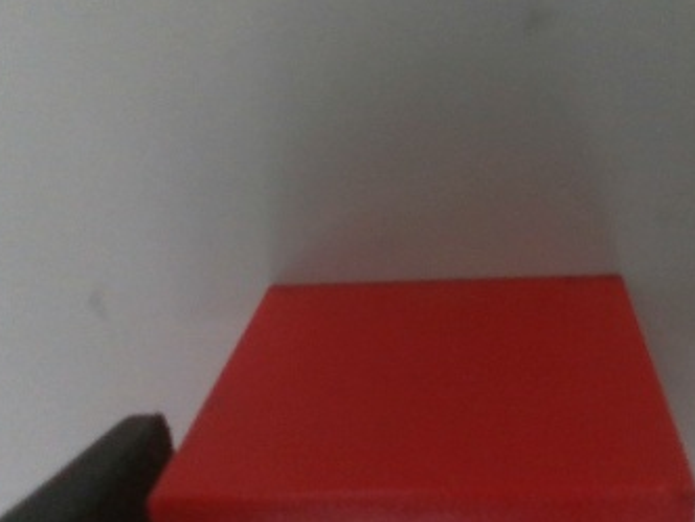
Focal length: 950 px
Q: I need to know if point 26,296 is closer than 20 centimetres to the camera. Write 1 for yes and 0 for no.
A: 1
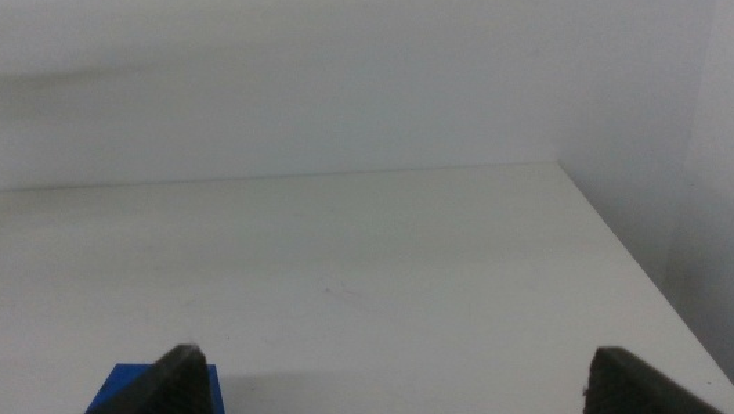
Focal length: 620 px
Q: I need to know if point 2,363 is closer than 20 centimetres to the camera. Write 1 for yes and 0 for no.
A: 0
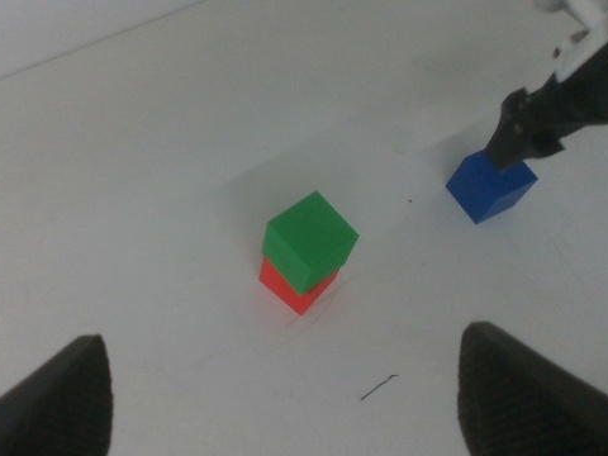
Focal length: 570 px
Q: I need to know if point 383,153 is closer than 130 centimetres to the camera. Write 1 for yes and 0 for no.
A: 1
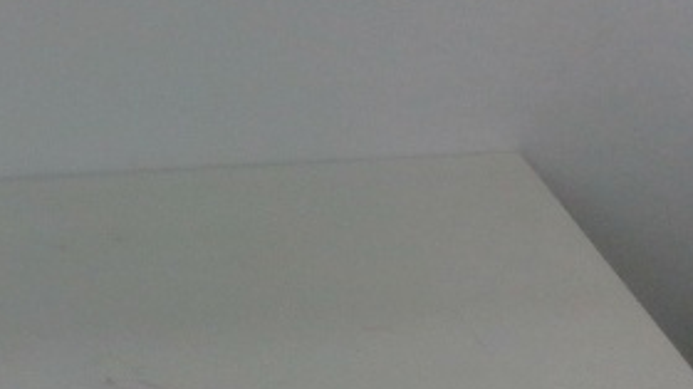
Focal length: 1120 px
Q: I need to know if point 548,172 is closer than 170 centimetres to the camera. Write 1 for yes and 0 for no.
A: 1
